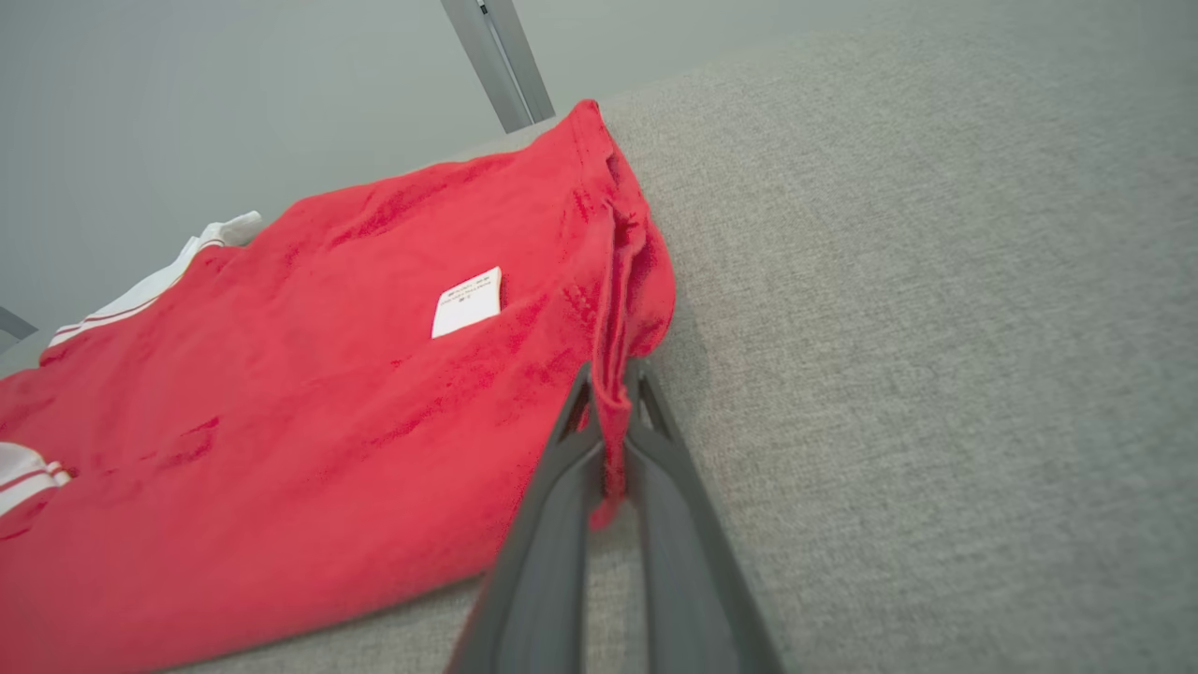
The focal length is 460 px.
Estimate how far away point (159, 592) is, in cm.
12.7
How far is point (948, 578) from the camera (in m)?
0.093
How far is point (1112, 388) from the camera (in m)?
0.104
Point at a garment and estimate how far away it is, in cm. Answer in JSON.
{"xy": [297, 446], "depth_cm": 14.3}
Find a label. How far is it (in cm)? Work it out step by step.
Position in the image: (468, 302)
Endpoints: (433, 319), (499, 289)
Span in pixels = √((499 - 433)² + (319 - 289)²) = 72 px
Actual span ≈ 2.6 cm
Distance from the camera = focal length × actual span / span in pixels = 460 × 2.6 / 72 = 16.6 cm
